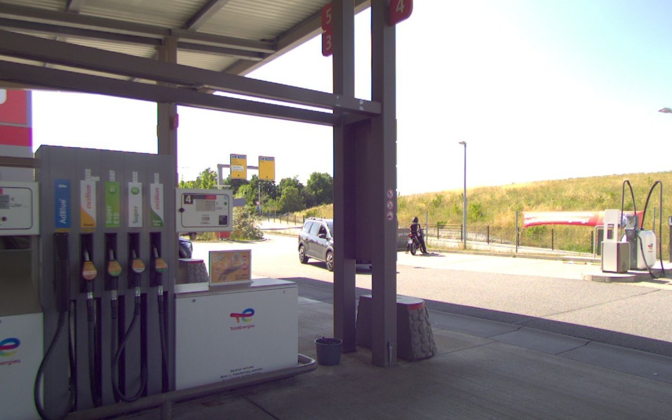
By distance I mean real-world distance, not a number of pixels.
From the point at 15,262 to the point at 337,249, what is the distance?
3246 mm

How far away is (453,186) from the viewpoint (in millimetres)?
64656

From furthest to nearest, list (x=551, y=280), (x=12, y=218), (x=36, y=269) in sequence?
1. (x=551, y=280)
2. (x=36, y=269)
3. (x=12, y=218)

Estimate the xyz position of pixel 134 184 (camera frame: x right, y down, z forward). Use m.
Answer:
(-1.57, -0.19, 3.63)

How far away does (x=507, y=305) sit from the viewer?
8.62 metres

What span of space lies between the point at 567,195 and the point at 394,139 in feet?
160

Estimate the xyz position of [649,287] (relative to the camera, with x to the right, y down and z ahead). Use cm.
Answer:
(735, 175, 1111)

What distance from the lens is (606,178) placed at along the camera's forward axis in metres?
56.0

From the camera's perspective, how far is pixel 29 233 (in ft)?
10.5

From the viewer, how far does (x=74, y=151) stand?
3.38 meters

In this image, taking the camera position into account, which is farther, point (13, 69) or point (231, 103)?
point (231, 103)

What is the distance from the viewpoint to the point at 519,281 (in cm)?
1189

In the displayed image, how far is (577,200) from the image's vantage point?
46.2 m

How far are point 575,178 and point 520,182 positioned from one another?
7160 mm

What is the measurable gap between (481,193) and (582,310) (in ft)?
170

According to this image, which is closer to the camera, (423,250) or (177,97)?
(177,97)

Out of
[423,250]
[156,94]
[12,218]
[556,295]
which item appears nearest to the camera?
[12,218]

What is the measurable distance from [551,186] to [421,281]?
4705cm

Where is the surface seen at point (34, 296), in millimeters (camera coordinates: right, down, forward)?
(-2214, 611, 3391)

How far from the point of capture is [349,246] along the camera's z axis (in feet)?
18.2

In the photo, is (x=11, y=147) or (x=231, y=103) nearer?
(x=231, y=103)

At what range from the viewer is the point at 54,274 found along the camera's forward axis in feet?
10.7

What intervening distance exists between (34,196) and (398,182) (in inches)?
133
